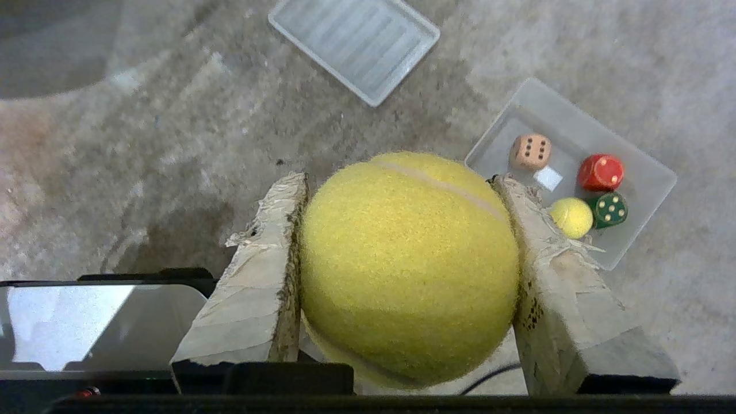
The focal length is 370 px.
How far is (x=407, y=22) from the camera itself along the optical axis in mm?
655

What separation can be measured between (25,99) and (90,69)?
0.456 feet

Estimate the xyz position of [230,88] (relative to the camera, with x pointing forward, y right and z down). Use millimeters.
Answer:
(669, -251, -221)

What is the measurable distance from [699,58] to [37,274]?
1218 mm

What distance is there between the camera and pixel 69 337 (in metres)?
0.389

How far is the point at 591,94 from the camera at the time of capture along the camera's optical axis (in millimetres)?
620

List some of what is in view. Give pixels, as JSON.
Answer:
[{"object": "clear box", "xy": [635, 227]}, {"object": "tennis ball", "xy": [408, 270]}]

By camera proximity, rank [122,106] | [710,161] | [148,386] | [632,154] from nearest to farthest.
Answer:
1. [148,386]
2. [632,154]
3. [710,161]
4. [122,106]

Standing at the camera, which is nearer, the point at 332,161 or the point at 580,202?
the point at 580,202

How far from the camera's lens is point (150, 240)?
0.651 metres

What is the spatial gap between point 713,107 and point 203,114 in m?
0.878

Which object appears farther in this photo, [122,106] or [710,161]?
[122,106]

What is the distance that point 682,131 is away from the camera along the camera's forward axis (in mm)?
604

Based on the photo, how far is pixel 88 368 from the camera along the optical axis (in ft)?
1.262

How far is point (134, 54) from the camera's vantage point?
692 millimetres

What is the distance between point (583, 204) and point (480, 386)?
32.5cm

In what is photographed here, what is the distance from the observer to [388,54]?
0.651 metres

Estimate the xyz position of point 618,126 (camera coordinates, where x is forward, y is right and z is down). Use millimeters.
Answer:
(611, 422, -139)
